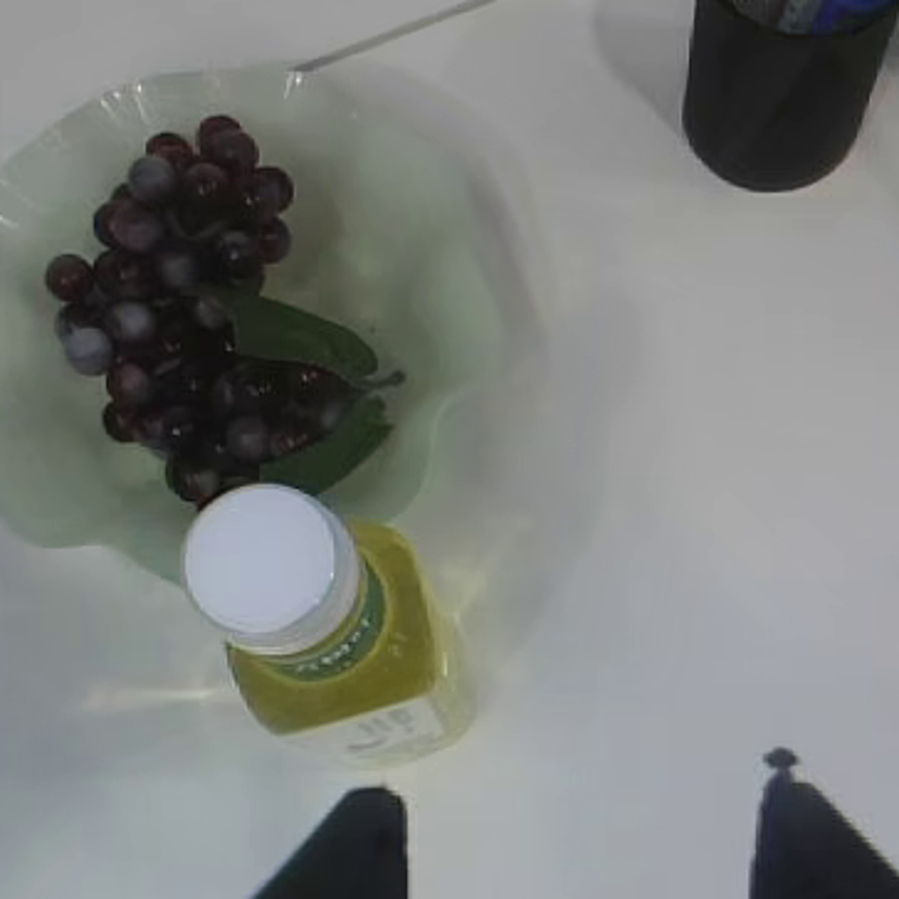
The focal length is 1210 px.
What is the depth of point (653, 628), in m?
0.495
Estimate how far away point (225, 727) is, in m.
0.488
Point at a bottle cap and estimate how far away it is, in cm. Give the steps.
Location: (272, 566)
Endpoints: (209, 506), (335, 632)
Apparent size = √((335 - 209)² + (632 - 506)²) = 178 px
Actual size ≈ 4.4 cm
Depth = focal length × actual size / apparent size = 1210 × 4.4 / 178 = 29.9 cm
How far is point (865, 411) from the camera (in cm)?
51.8
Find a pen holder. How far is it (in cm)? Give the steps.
Location: (779, 100)
Endpoints: (688, 95), (868, 98)
Apparent size = √((868 - 688)² + (98 - 95)²) = 180 px
Actual size ≈ 7.5 cm
Depth = focal length × actual size / apparent size = 1210 × 7.5 / 180 = 50.4 cm
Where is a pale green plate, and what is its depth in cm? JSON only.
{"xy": [388, 260], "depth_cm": 52.3}
